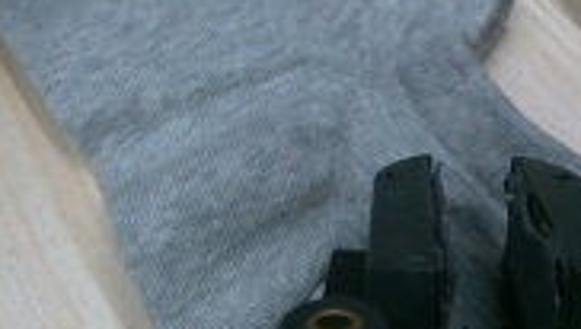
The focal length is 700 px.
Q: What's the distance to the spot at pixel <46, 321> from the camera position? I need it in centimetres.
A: Roughly 12.0 centimetres.
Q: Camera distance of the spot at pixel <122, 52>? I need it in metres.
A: Roughly 0.122 metres.
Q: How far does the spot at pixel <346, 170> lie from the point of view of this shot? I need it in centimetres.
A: Roughly 10.1 centimetres.
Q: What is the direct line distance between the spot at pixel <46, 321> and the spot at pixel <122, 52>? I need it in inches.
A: Roughly 1.8 inches.
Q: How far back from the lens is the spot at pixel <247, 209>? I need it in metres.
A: Roughly 0.099 metres.
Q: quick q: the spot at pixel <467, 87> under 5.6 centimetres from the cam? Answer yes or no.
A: No.
